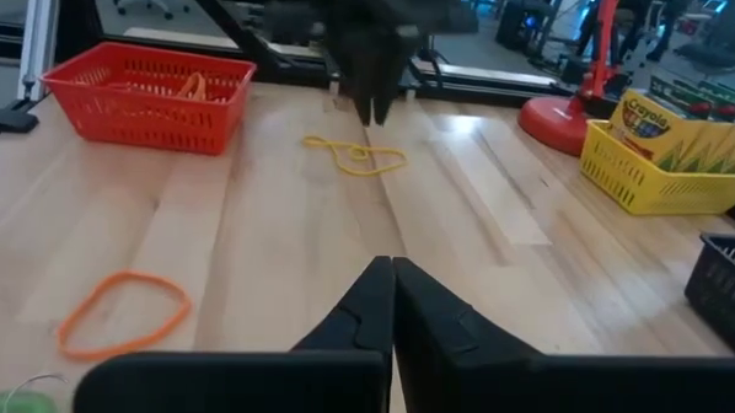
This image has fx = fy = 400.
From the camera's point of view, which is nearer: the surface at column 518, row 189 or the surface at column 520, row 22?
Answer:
the surface at column 518, row 189
